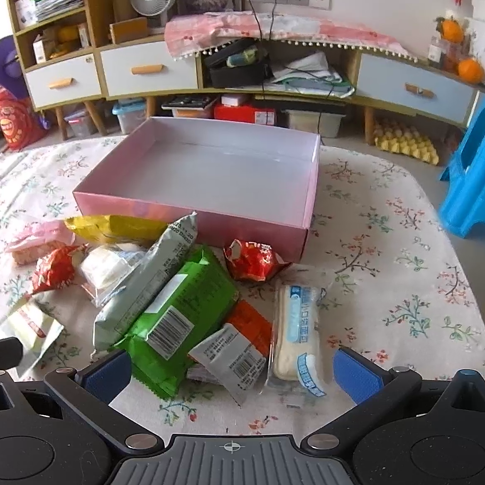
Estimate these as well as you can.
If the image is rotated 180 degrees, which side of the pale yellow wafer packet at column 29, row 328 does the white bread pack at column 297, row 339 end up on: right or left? left
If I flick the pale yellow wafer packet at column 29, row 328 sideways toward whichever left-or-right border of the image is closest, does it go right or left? left
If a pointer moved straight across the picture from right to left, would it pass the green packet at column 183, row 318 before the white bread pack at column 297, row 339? no
